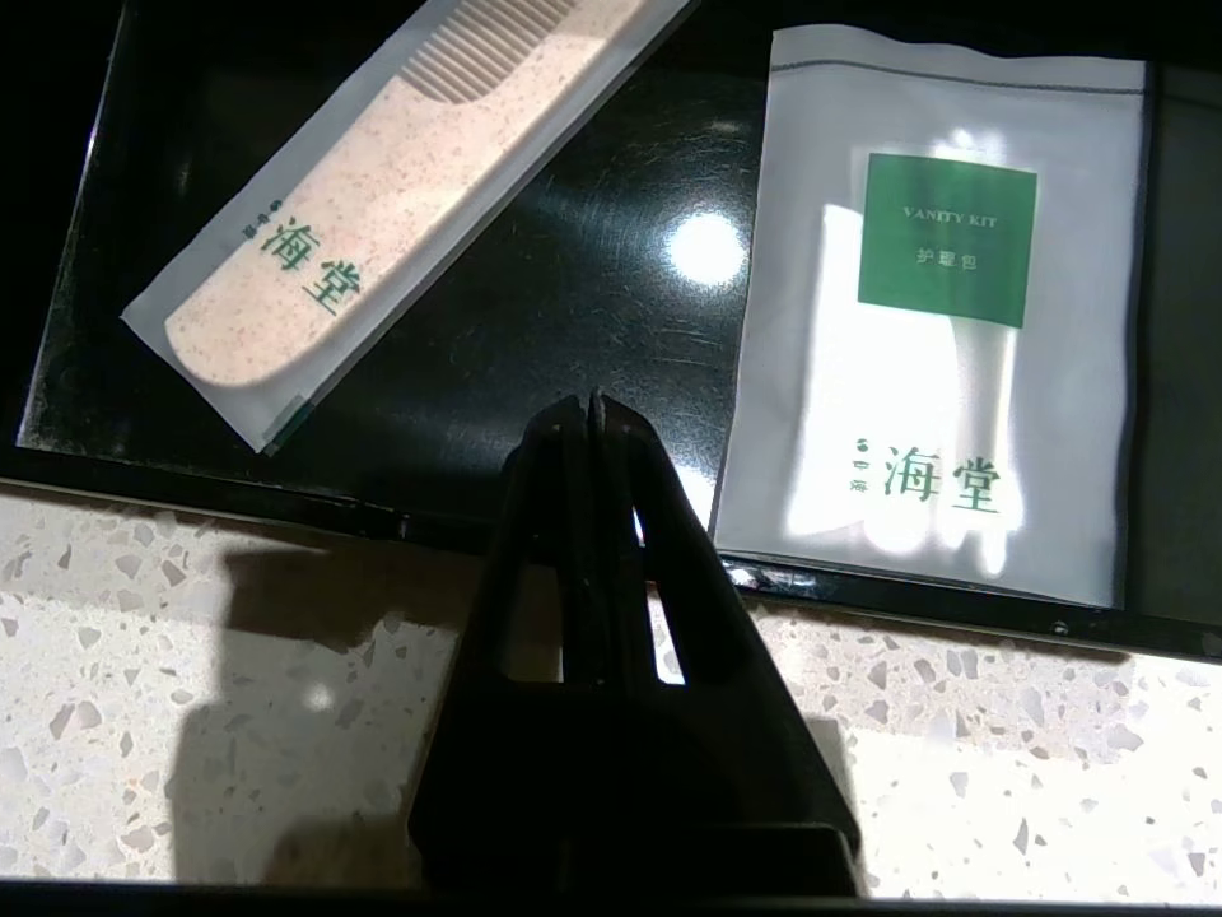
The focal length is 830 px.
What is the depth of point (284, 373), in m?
0.152
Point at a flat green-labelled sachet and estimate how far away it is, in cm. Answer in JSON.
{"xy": [931, 317], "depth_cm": 14.2}
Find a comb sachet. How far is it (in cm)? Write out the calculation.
Pixel: (367, 218)
Endpoints: (335, 92), (479, 231)
Span in the image = sqrt((479 - 335)**2 + (231 - 92)**2) = 200 px
Real span ~ 4.0 cm
Depth = focal length * real span / span in the image = 830 * 4.0 / 200 = 16.6 cm
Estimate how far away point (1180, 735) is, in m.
0.139
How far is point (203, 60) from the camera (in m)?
0.169
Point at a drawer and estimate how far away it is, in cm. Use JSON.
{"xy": [596, 294], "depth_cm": 15.5}
